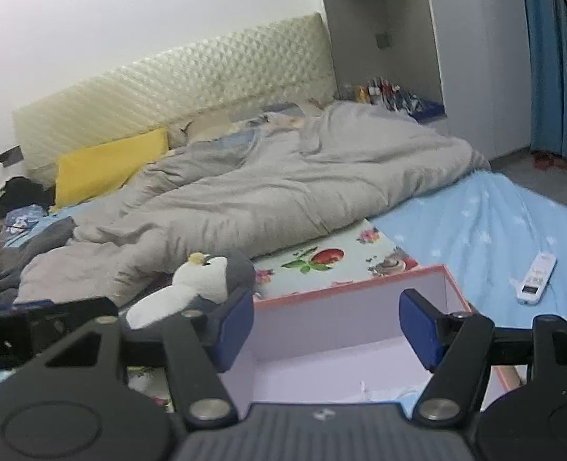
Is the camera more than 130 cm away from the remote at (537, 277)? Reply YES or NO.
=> NO.
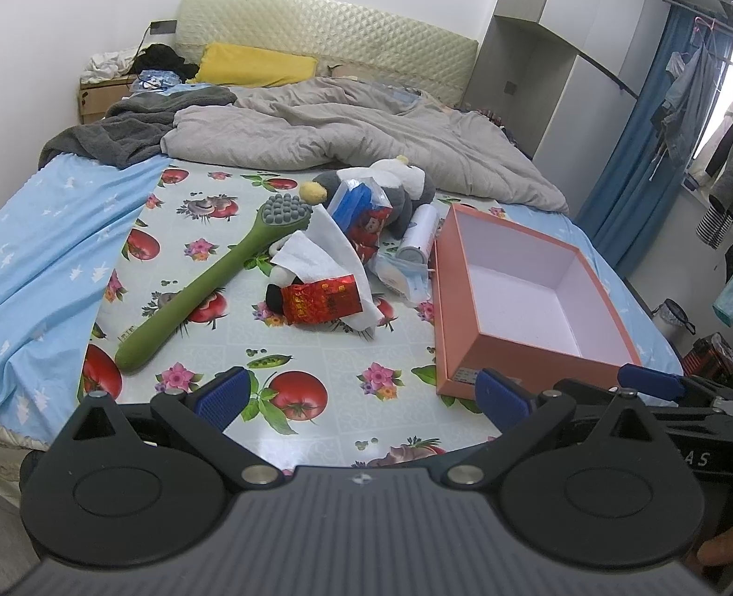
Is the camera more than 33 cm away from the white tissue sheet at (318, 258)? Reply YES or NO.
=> YES.
